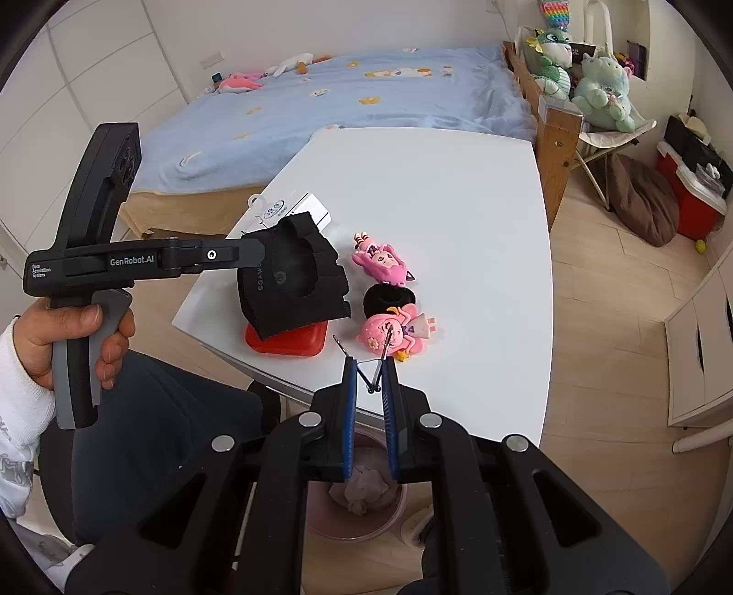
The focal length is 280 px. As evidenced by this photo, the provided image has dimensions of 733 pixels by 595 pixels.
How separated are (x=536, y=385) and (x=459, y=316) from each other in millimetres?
75

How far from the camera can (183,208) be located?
0.807 meters

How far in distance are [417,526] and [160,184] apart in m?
1.228

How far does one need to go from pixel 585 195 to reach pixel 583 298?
21.66 inches

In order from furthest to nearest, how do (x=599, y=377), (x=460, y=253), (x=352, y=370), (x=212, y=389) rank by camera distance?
(x=599, y=377)
(x=212, y=389)
(x=460, y=253)
(x=352, y=370)

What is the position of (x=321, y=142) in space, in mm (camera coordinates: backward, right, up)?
(-394, -70, 244)

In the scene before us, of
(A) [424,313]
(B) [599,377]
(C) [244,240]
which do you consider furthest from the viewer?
(B) [599,377]

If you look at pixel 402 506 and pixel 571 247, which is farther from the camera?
pixel 571 247

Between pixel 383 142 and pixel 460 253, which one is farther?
pixel 383 142

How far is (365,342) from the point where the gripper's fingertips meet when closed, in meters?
0.055

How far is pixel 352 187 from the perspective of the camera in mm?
304

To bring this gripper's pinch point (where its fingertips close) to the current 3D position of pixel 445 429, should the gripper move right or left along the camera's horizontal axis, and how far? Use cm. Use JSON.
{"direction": "right", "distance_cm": 2.2}

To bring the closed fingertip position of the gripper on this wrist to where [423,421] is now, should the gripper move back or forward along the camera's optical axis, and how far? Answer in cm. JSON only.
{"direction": "back", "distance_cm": 5.2}

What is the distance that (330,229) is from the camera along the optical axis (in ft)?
0.892

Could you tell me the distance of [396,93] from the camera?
0.690 meters

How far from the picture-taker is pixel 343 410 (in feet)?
0.282

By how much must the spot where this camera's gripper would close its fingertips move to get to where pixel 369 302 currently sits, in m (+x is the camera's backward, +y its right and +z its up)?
(-0.071, 0.002, 0.033)

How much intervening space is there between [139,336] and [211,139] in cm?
87.9

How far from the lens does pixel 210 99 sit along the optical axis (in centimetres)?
119.3

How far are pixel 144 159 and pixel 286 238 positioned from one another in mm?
1399

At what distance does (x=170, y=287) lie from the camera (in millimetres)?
1040

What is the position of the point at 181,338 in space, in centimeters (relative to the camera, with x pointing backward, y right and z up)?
(-87.8, -68.7, -15.3)

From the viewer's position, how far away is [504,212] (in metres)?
0.242

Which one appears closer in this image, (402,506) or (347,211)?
(347,211)

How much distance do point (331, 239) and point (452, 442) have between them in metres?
0.225

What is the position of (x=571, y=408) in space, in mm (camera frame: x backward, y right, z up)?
(-512, 501, -271)

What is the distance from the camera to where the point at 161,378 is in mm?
279
